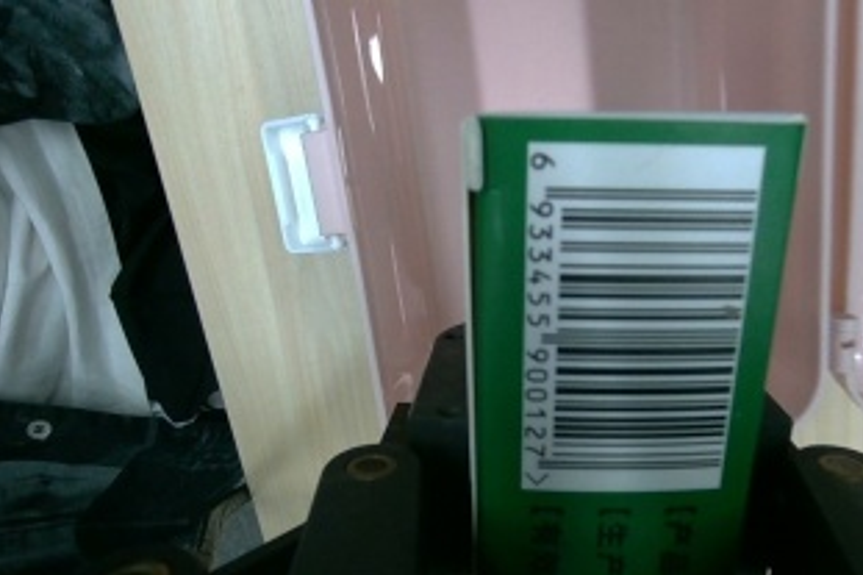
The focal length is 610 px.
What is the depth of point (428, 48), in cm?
29.2
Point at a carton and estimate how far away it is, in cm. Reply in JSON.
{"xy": [631, 345], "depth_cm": 6.5}
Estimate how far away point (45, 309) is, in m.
0.352
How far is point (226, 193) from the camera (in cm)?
30.9
